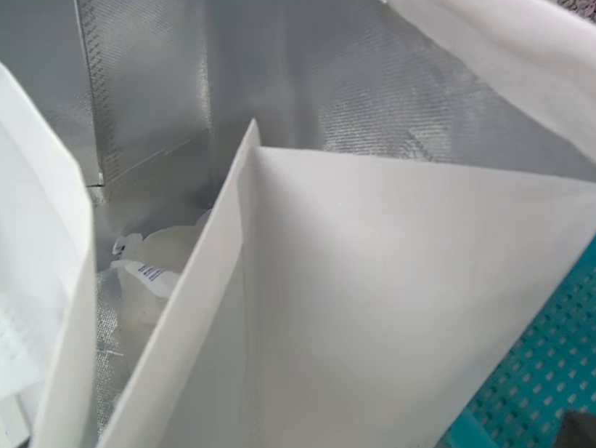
Of the two, point column 213, row 225 and point column 135, row 30, the one nearest the camera is point column 213, row 225.
The distance from the camera to point column 131, row 44 comes out to 23.6 cm.
The photo places point column 160, row 7 at a depth of 23.0 cm.
Comparing point column 109, row 118 and point column 580, row 329, the more distant object is point column 580, row 329.
By my estimate, point column 107, row 96 is 24.9 cm from the camera.
The real-world distance between point column 160, row 7 and point column 131, row 44 is approximately 2.2 cm.
